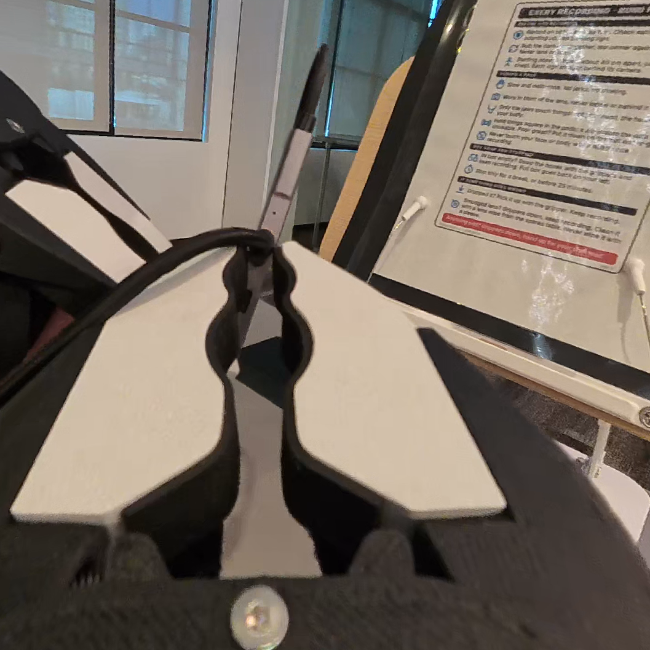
The depth of the hub at (286, 168) is 16.6 centimeters.
Between the surface at (101, 344) and the stand at (570, 130), the one that comes first in depth is the surface at (101, 344).
The surface at (75, 264) lies at roughly 11.6 centimeters from the camera.
The surface at (173, 279) sits 10.6 centimeters from the camera.
The surface at (404, 208) sits 41.2 centimeters from the camera.
Straight-line distance, the surface at (173, 279) to the stand at (570, 130): 34.0 centimeters.
The photo places the surface at (635, 533) at a depth of 42.9 centimeters.
The camera sees the surface at (310, 465) at a depth of 7.3 centimeters.
